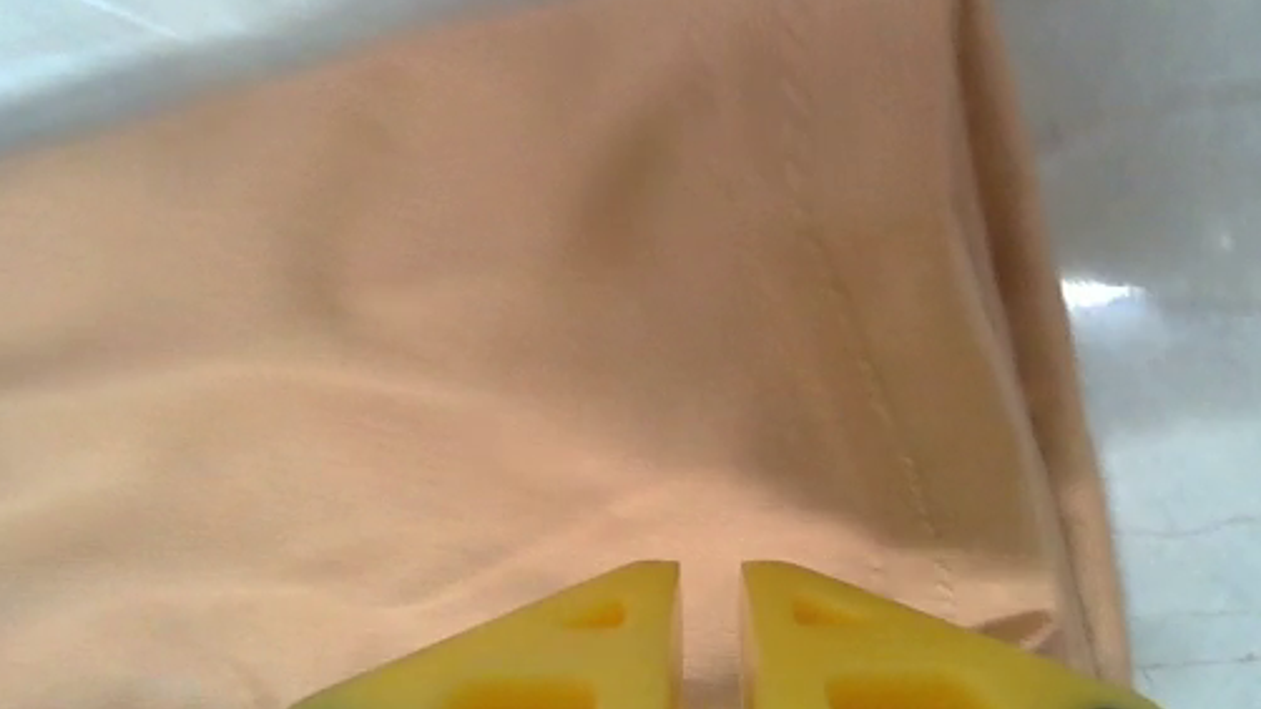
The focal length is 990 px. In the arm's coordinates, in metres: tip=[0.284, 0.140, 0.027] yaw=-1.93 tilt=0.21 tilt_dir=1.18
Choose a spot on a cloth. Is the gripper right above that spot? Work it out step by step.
Cloth: pixel (528, 287)
Where the gripper would land: (737, 500)
Offset right in the image ≈ -0.022 m
Offset up in the image ≈ 0.024 m
Image right, in the arm's axes = (cos(yaw), sin(yaw)) = (cos(-1.93), sin(-1.93)) = (-0.352, -0.936)
Image up, in the arm's axes = (-sin(yaw), cos(yaw)) = (0.936, -0.352)
Move = offset right * image right + offset up * image up = -0.022 * (-0.352, -0.936) + 0.024 * (0.936, -0.352) = (0.030, 0.012) m
Goal = tip + move = (0.284, 0.140) + (0.030, 0.012) = (0.314, 0.152) m
Distance to move = sqrt(0.030^2 + 0.012^2) = 0.032 m
Lined up (within 0.02 m)? 0.032 >= 0.02, so no
